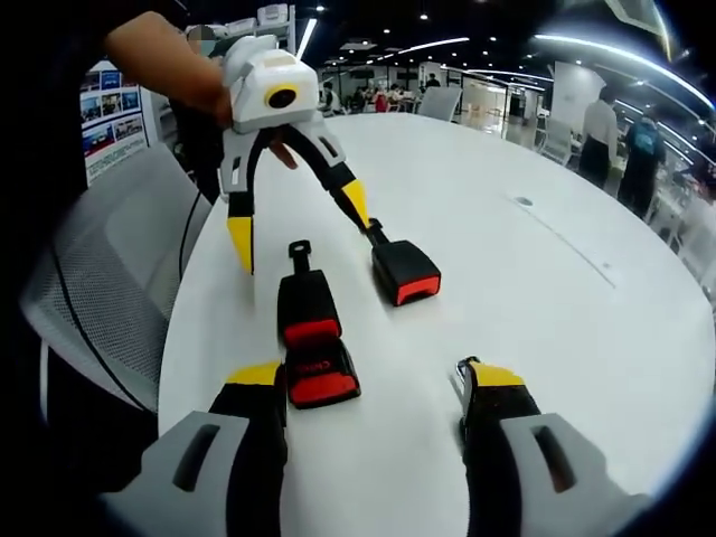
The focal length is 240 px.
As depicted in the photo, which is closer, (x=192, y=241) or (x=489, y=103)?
(x=192, y=241)

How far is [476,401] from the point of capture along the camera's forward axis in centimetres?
6.9

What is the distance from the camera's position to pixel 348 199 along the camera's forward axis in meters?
0.218

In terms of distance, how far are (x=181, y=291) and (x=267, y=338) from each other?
0.171m

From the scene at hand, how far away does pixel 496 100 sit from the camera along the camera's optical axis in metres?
4.248

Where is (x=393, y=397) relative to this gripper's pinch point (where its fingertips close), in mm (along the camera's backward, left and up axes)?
(-36, -18, -43)

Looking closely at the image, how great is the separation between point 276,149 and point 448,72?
700.1 cm

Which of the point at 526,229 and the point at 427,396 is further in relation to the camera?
the point at 526,229

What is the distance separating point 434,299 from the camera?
23.4 centimetres

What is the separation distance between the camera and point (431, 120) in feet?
4.344

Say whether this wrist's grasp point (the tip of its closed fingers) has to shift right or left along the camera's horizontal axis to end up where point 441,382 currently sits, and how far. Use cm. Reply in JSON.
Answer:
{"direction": "right", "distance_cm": 5.8}

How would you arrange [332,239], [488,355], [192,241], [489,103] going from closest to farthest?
1. [488,355]
2. [332,239]
3. [192,241]
4. [489,103]

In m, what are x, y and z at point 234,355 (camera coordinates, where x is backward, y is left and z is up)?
(-0.190, 0.126, -0.089)

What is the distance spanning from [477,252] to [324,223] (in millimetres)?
224

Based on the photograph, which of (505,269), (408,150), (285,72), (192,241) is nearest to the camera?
(285,72)

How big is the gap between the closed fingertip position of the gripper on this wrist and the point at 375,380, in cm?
5.8

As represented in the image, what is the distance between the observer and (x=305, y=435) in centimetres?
13.8

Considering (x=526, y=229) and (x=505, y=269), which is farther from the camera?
(x=526, y=229)

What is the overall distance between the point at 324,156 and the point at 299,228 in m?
0.163

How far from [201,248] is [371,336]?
12.38 inches

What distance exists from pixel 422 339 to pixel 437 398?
0.058m

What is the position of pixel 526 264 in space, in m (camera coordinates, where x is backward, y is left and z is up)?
(-0.266, -0.217, -0.002)

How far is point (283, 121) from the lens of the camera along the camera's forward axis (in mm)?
170

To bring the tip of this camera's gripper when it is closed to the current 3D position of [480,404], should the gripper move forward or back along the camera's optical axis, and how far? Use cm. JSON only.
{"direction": "back", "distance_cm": 5.9}

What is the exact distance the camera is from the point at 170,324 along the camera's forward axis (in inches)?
8.29

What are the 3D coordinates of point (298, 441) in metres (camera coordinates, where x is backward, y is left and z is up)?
(-0.134, 0.050, -0.133)

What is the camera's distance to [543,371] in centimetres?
15.6
